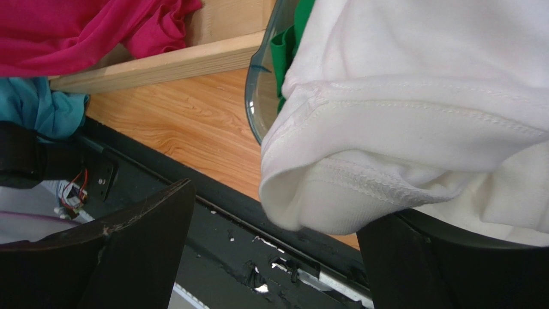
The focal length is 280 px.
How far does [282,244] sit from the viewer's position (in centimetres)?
32.8

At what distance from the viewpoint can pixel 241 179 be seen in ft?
1.17

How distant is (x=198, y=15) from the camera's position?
39.5 cm

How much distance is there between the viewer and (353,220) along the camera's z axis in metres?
0.10

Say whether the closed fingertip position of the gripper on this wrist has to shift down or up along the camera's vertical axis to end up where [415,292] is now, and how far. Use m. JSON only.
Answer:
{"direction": "down", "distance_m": 0.022}

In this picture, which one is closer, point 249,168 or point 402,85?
point 402,85

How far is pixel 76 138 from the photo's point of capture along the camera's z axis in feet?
1.68

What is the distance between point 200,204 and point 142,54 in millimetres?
230

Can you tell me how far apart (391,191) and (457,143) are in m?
0.02

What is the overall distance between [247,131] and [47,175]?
33.8 cm

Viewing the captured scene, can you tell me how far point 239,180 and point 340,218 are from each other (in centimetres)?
26.8

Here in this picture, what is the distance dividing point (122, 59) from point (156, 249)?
17.83 inches

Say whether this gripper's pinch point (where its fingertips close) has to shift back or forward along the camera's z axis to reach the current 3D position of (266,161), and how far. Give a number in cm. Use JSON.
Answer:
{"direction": "back", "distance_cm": 4.6}

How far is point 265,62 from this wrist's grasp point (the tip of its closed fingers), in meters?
0.15

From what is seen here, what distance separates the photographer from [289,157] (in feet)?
0.32

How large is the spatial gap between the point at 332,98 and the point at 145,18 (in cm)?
39.3

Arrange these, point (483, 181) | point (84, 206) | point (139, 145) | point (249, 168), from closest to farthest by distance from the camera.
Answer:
point (483, 181), point (249, 168), point (139, 145), point (84, 206)

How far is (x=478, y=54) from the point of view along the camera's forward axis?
90 mm

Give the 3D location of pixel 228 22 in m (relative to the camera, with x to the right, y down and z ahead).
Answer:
(-0.057, -0.177, 0.371)

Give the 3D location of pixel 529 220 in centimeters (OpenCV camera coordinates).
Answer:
(12.8, 3.3, 13.5)

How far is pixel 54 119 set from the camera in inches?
19.15

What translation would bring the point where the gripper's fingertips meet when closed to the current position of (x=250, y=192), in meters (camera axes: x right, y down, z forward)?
(-0.025, 0.032, 0.199)

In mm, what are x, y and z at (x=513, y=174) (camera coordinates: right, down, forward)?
(121, 11, 136)

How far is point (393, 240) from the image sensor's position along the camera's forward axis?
0.09 meters

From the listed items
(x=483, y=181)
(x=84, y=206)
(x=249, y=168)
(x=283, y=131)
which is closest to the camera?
(x=283, y=131)

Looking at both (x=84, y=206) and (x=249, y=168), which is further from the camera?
(x=84, y=206)

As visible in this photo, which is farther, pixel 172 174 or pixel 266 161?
pixel 172 174
